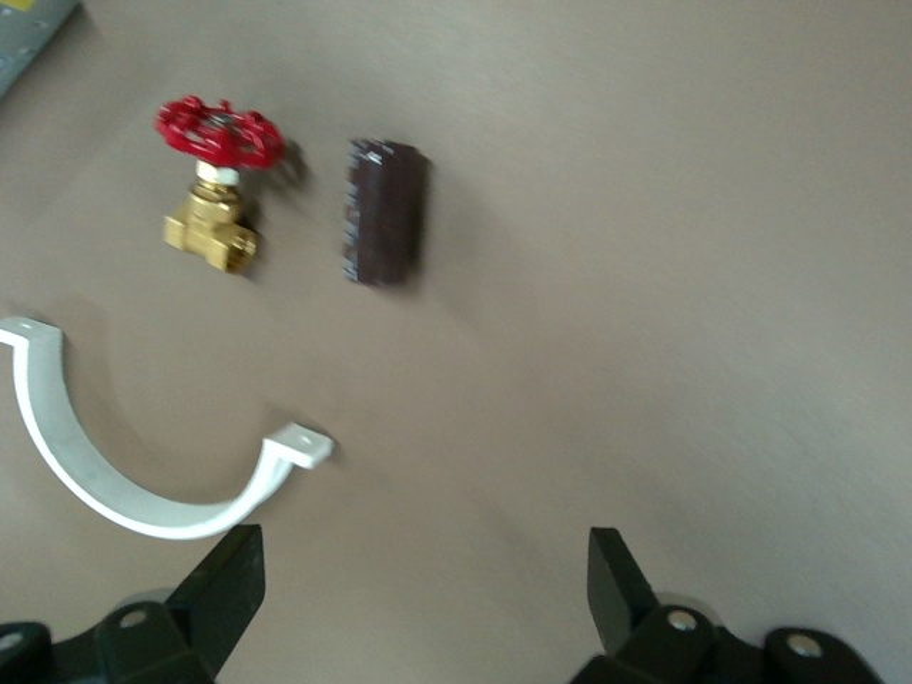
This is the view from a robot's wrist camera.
how far apart the brown component at (385, 213) and the red-handled brass valve at (217, 187)
Reply in plain English.
Answer:
My estimate is 3.2 inches.
The brown component at (385, 213): how long? Reply in plain English.
Answer:
Somewhere around 2.4 inches.
nearer the camera? the white clamp at (116, 492) or the brown component at (385, 213)
Reply in plain English.
Answer:
Going with the brown component.
